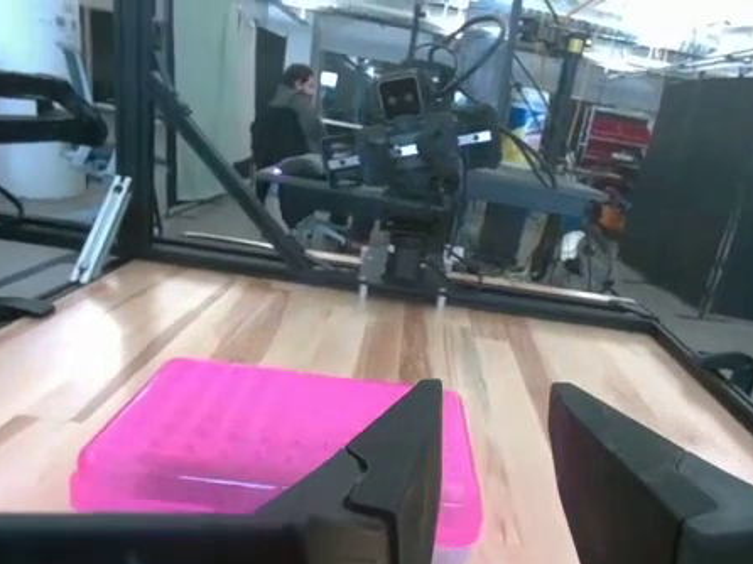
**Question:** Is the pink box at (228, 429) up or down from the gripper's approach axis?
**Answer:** It's down.

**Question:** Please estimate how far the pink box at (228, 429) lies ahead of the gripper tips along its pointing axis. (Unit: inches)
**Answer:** About 6.4in along the axis.

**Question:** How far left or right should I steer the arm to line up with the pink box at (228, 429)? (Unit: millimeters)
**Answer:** That's 131mm left.

